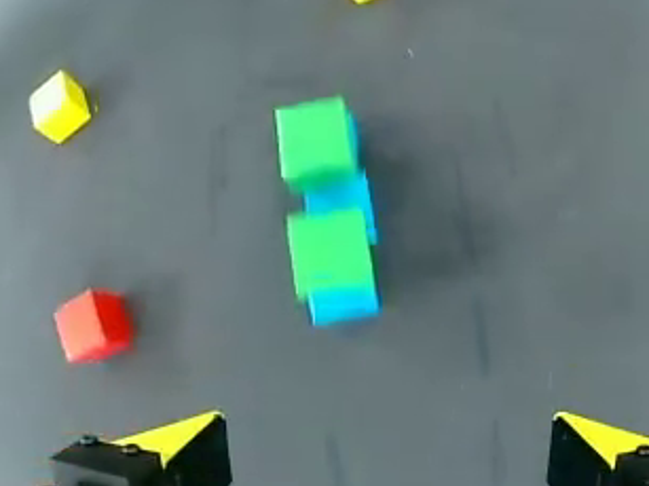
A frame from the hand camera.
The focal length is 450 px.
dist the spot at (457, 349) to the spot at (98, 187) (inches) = 9.2
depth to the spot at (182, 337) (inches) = 9.1
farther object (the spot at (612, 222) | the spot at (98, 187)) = spot at (98, 187)
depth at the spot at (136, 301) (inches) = 9.4
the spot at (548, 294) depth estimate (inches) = 8.2
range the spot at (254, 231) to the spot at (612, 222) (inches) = 7.7
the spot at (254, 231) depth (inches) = 9.3
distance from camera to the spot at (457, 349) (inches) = 8.2
